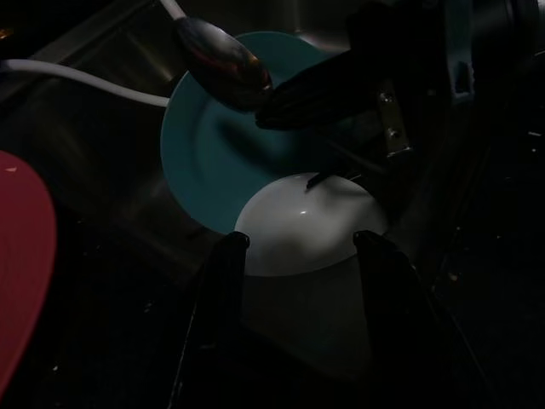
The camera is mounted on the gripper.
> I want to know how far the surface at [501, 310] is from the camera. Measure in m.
It's 0.121 m away.
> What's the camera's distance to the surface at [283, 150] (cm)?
Maybe 36.1 cm.
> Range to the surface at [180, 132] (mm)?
Around 313 mm.
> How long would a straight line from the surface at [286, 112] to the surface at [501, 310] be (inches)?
approx 5.6 in
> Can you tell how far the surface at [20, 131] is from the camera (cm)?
Close to 30.1 cm.
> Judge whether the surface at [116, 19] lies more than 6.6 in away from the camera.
Yes
